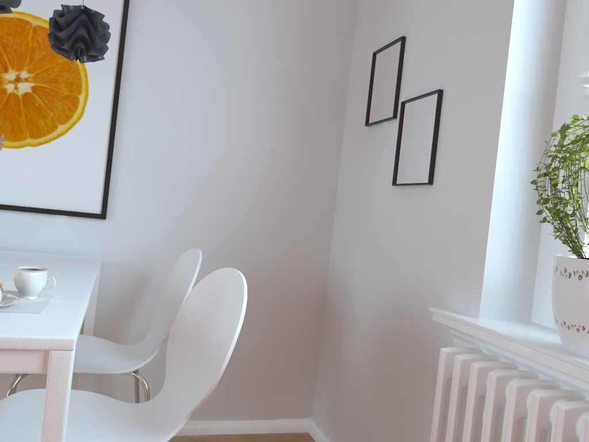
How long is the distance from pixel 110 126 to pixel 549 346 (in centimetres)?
179

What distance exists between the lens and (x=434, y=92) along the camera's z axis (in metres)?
1.74

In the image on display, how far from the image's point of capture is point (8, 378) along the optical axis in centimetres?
209

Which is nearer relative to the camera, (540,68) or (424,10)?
(540,68)

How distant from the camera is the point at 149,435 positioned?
1.29 m

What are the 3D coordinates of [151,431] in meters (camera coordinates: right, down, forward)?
(-0.33, 0.56, 1.31)

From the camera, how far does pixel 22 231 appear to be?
6.83 feet

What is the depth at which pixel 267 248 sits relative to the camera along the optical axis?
2392mm

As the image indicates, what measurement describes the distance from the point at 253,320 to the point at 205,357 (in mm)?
1043

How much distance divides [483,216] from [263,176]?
1.14 m

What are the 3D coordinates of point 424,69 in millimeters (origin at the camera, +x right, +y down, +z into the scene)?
(525, -526, 1846)

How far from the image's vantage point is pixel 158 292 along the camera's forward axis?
213 cm

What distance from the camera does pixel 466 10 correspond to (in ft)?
5.38

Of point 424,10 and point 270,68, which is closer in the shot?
point 424,10

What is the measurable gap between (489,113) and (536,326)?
617 mm

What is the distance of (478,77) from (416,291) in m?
0.72

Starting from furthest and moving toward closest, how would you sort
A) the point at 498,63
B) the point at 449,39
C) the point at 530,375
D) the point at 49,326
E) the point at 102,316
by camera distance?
the point at 102,316 → the point at 449,39 → the point at 498,63 → the point at 530,375 → the point at 49,326

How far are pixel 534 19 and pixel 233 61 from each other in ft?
4.19

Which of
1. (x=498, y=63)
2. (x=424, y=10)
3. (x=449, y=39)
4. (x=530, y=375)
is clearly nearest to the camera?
(x=530, y=375)

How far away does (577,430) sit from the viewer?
1.00 metres

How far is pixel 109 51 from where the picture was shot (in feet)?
7.04

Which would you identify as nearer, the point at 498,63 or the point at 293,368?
the point at 498,63

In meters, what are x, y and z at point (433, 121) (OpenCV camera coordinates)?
(0.53, -0.32, 1.74)
